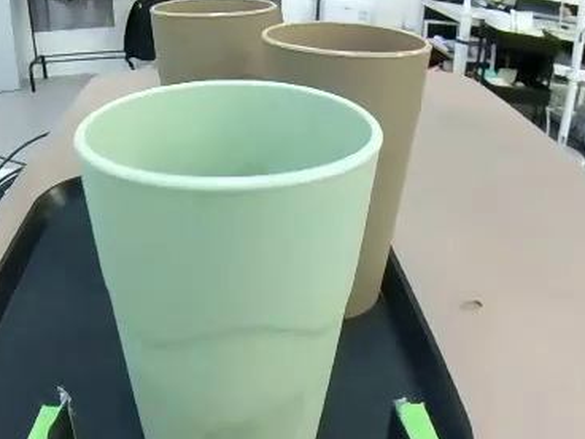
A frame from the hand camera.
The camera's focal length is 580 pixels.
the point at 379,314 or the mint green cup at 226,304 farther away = point at 379,314
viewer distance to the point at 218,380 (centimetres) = 16
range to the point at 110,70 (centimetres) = 396
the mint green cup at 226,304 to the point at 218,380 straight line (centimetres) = 3
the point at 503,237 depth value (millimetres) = 441
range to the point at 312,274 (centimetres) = 15
